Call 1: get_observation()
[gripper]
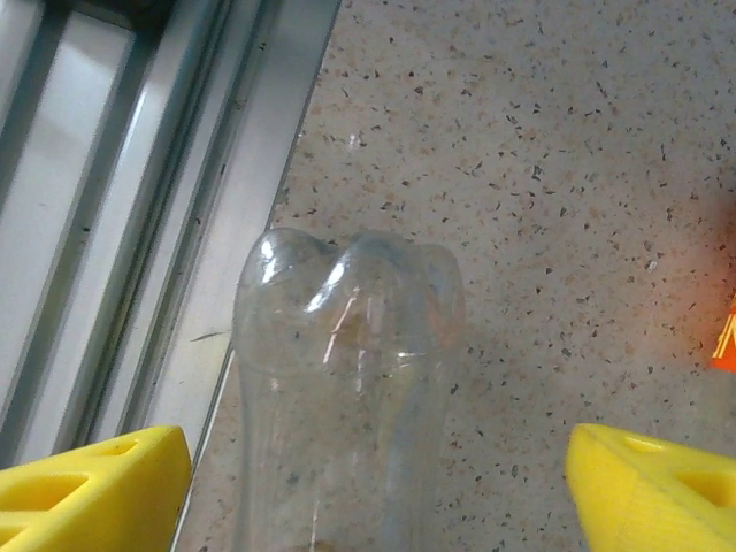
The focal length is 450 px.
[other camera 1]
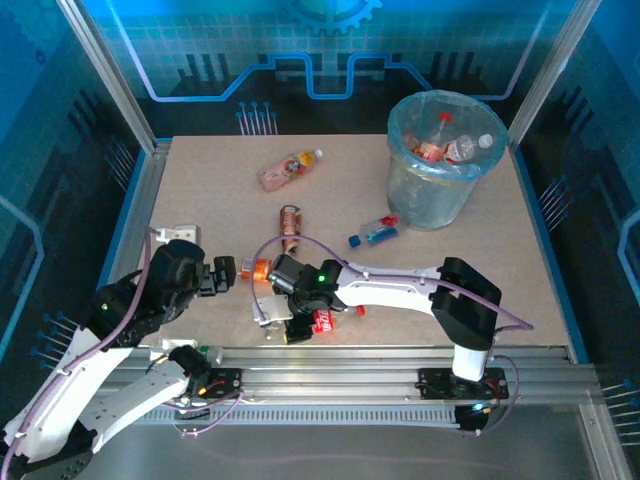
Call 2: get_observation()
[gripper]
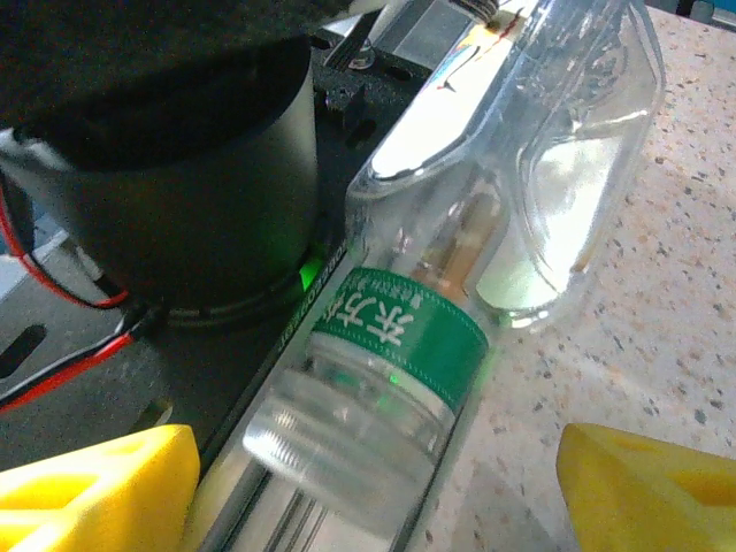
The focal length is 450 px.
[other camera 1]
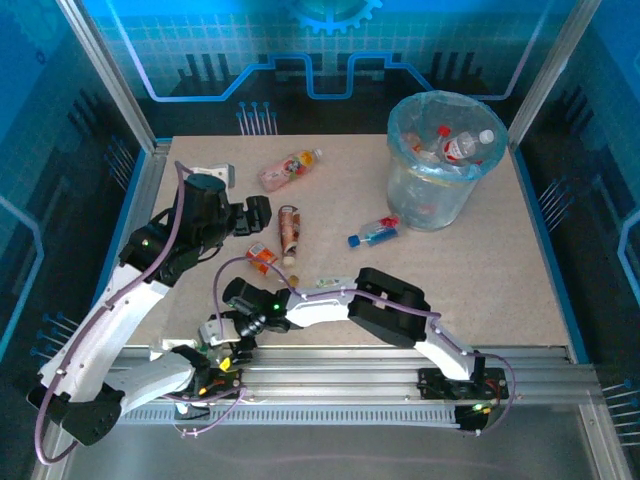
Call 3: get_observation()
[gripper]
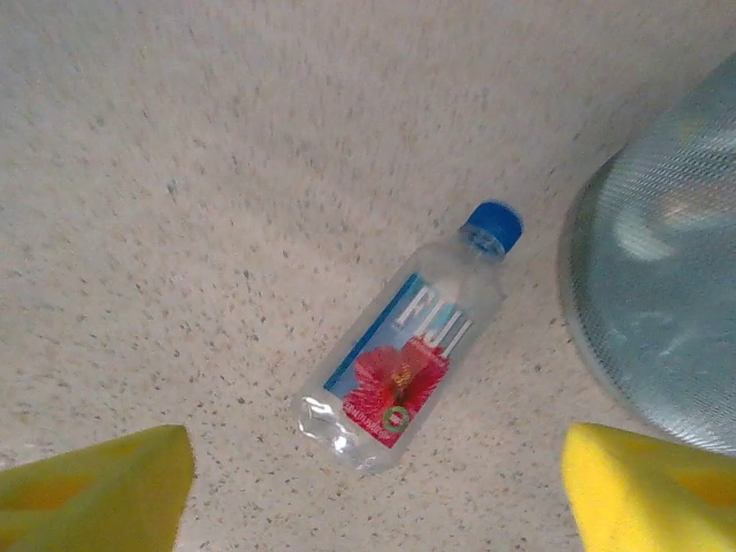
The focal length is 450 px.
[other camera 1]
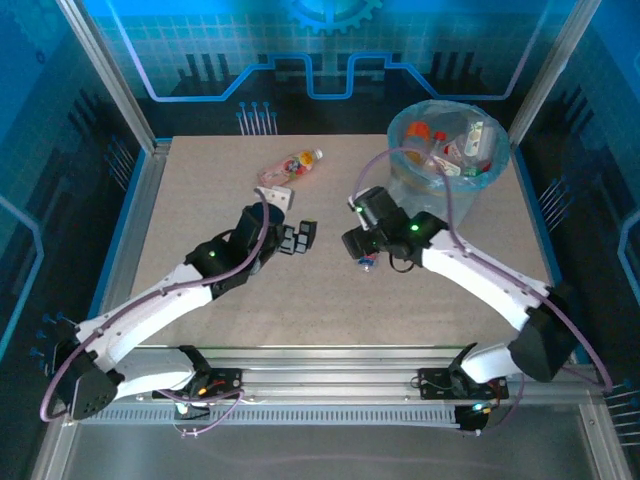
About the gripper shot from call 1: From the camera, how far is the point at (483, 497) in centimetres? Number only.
16.2
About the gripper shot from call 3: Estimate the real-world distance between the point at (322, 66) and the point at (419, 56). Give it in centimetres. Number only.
6.9
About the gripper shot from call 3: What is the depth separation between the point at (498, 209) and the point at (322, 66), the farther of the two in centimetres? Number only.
4.8
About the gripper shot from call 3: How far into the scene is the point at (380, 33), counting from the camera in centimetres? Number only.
31.7
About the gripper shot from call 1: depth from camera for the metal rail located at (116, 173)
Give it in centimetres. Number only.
15.1
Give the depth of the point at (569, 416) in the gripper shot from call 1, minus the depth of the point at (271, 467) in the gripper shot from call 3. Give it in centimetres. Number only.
-8.7
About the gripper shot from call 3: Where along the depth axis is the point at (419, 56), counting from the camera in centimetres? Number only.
31.6
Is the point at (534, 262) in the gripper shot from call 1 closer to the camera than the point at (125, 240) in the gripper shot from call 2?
nope
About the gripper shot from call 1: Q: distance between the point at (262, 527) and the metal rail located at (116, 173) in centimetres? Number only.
13.0
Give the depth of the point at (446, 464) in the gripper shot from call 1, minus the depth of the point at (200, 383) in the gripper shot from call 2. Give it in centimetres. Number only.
4.6
